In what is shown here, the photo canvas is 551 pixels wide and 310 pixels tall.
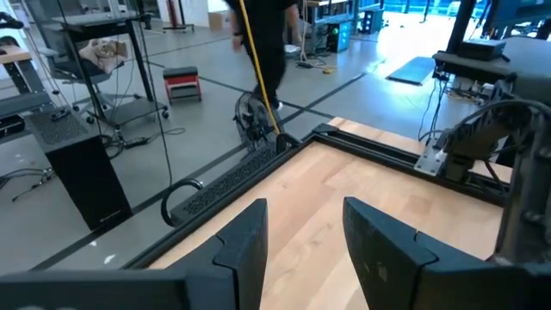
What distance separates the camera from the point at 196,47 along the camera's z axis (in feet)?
17.668

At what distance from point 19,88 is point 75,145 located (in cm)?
134.2

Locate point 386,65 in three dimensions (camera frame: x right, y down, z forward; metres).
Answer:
(1.740, -1.462, 4.415)

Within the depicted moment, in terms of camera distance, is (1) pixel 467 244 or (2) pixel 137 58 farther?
(2) pixel 137 58

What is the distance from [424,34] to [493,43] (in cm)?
518.7

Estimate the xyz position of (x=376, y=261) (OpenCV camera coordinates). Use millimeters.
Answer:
(28, 29, 78)

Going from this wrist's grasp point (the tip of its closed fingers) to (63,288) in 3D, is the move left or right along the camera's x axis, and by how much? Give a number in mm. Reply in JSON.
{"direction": "left", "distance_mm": 38}

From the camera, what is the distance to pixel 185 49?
5235 millimetres

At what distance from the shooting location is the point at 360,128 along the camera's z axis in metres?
0.881

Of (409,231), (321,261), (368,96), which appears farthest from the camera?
(368,96)

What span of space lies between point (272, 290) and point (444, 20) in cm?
642.3

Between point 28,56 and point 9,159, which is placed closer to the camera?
point 28,56

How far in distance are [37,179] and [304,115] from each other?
2.418 metres

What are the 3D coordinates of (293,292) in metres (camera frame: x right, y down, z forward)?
(0.025, 0.213, 0.440)

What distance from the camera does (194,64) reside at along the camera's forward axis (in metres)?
4.625

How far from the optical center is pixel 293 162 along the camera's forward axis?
74.3 cm

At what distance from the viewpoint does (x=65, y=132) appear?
1545mm

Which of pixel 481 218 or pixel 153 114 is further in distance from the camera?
pixel 153 114

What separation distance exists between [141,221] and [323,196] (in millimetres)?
1537

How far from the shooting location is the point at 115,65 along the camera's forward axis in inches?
113.09

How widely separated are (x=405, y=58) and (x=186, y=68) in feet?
11.611

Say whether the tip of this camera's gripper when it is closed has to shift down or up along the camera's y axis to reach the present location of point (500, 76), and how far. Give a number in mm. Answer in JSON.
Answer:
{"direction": "up", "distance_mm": 300}

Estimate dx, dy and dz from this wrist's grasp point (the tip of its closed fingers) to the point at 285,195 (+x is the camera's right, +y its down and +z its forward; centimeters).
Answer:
(0.7, 6.7, 52.2)

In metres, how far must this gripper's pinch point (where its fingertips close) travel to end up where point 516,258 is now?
0.272

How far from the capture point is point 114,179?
5.438 ft

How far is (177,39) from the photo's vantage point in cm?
574.3

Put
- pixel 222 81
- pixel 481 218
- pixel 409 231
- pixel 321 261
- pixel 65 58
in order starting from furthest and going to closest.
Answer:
pixel 222 81
pixel 65 58
pixel 481 218
pixel 321 261
pixel 409 231
